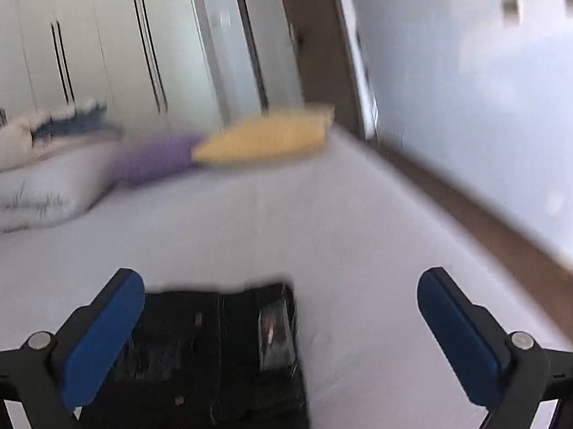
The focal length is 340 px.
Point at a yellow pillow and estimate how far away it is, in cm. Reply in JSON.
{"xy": [280, 132], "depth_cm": 101.8}
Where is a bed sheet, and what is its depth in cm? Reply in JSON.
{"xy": [334, 223], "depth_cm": 58.1}
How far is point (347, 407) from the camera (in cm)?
24.8
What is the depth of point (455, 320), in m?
0.084
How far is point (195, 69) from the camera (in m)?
2.512
